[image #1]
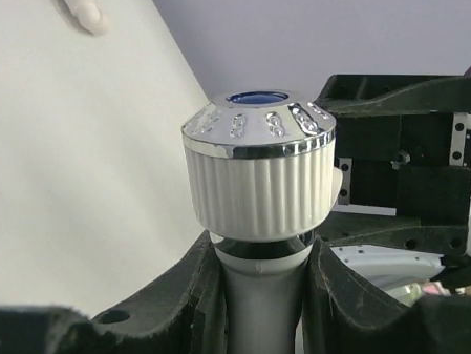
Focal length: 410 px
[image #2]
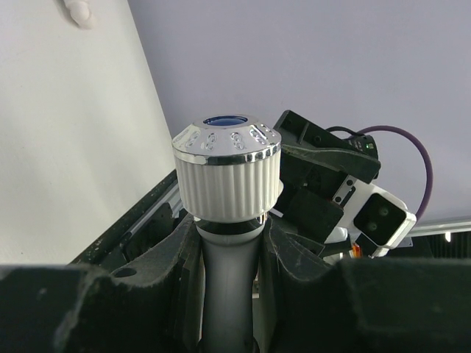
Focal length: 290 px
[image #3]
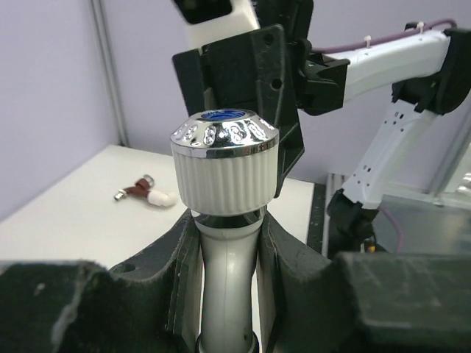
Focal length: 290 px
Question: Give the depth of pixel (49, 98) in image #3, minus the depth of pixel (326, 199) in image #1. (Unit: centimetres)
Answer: 64.0 cm

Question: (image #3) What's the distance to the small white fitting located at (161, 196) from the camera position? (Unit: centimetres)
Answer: 71.2 cm

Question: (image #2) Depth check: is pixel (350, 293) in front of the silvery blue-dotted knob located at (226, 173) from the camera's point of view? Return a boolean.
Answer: True

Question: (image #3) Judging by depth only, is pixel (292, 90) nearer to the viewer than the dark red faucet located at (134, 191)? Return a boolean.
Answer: True

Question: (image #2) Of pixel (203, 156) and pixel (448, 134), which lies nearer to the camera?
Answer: Pixel (203, 156)

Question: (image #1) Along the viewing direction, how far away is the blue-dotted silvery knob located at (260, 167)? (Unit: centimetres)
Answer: 8.5 cm

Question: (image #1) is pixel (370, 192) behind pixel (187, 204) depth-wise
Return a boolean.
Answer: False

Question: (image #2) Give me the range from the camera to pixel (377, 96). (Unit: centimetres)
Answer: 71.7 cm

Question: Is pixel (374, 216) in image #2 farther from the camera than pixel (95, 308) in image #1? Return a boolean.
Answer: False

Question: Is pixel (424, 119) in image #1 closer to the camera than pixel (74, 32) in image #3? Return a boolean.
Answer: True

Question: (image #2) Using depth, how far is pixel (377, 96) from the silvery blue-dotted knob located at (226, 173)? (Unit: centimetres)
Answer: 74.9 cm

